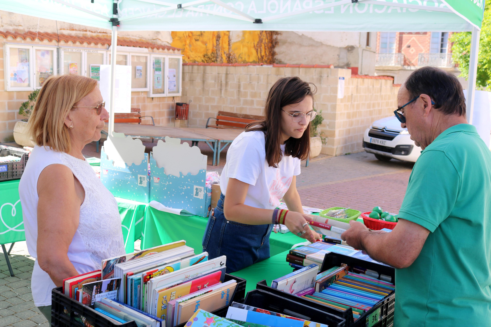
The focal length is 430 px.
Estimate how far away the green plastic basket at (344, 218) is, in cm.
290.4
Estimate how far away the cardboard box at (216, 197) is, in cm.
380.7
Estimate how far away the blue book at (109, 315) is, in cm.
153.4
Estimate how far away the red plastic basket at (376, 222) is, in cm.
276.6
